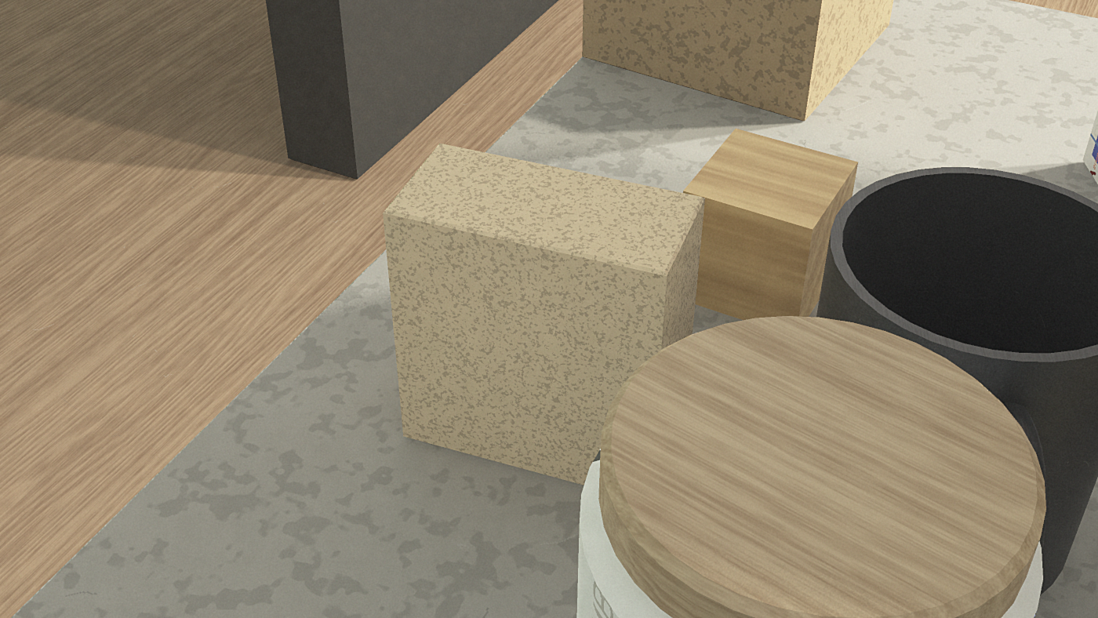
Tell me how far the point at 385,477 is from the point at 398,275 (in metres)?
0.067

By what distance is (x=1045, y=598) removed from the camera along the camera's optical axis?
0.366 metres

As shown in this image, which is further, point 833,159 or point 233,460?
point 833,159

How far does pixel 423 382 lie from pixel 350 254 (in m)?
1.161

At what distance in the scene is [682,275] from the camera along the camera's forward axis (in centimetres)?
36.0

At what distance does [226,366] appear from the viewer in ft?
4.543

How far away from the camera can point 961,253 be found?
37.9 centimetres

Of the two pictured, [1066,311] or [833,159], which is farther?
[833,159]

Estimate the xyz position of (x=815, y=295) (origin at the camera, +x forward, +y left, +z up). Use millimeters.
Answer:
(459, -92, 5)

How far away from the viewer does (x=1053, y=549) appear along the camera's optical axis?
0.353 meters

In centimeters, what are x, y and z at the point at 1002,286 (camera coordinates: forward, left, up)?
(38.1, -13.0, 0.6)

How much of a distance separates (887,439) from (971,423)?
18mm

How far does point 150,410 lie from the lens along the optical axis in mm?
1333

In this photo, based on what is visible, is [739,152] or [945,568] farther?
[739,152]

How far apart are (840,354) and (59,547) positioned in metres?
1.071

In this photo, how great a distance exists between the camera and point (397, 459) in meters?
0.406

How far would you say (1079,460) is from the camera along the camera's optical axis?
0.330 m
